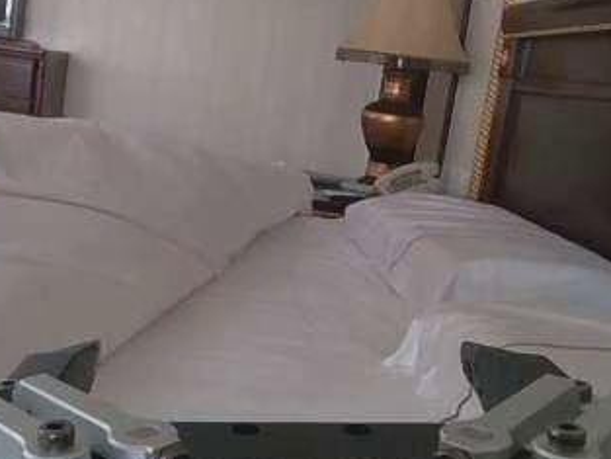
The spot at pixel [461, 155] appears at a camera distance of 8 ft.
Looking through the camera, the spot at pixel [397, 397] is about 3 ft away.
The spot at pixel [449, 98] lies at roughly 9 ft from the camera.
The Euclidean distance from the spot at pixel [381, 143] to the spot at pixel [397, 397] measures 6 ft.
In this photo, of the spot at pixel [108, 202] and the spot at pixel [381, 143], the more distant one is the spot at pixel [381, 143].
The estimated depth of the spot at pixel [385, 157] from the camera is 8 ft.
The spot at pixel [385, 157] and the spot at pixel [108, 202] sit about 6 ft from each other.
